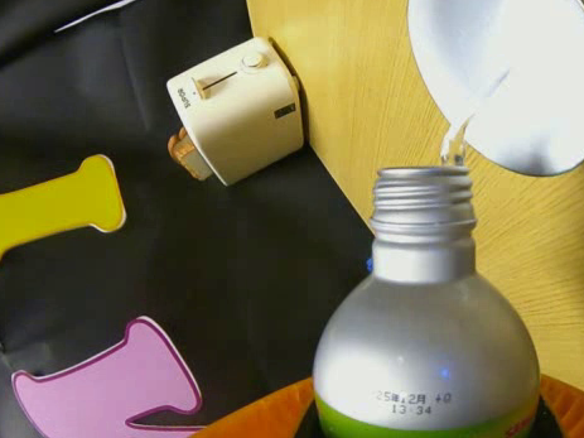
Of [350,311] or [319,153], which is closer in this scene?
[350,311]

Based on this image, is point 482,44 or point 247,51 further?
point 247,51

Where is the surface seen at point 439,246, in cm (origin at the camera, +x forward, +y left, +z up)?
(8.7, -3.3, -0.7)

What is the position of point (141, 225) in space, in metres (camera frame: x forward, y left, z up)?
(0.606, 0.240, -0.014)

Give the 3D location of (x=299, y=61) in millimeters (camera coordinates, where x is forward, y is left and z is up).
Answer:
(475, 1, 222)

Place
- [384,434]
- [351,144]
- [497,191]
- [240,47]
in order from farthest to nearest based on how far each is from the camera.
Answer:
[240,47], [351,144], [497,191], [384,434]

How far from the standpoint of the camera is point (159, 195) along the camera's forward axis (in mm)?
640

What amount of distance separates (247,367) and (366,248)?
0.264 metres

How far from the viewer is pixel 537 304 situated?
10.35 inches

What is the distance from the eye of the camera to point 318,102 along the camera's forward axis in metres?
0.493

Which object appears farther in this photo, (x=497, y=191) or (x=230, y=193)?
(x=230, y=193)

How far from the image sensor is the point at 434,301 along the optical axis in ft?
0.282

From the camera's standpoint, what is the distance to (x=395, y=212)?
0.090 metres

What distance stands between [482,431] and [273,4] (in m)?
0.529

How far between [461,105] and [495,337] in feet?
0.320

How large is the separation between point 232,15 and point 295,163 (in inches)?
17.62

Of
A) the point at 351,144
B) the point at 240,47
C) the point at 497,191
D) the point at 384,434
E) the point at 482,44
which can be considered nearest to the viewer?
the point at 384,434

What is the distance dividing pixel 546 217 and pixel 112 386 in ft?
1.785

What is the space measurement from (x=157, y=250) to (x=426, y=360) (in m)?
0.555

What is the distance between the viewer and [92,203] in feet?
2.044

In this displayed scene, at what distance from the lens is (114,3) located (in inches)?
30.71

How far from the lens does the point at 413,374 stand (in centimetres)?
8.0

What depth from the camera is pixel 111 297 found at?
527mm
